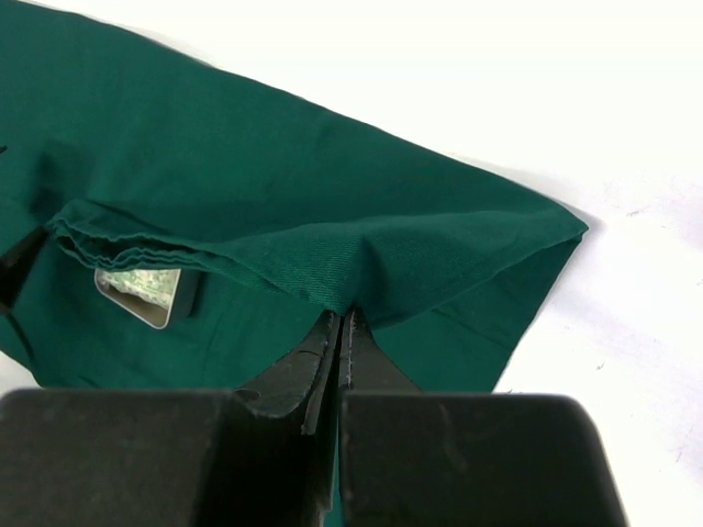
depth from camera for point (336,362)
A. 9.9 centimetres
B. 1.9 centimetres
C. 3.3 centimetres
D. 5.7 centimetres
A. 9.9 centimetres
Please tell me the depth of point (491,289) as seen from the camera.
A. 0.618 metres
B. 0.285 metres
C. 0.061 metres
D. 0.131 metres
B. 0.285 metres
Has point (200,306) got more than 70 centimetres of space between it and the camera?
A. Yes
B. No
B. No
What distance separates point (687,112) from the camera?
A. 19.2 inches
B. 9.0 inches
B. 9.0 inches
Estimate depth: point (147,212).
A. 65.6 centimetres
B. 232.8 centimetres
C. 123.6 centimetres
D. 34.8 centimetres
D. 34.8 centimetres
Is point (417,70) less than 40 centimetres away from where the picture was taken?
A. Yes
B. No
A. Yes
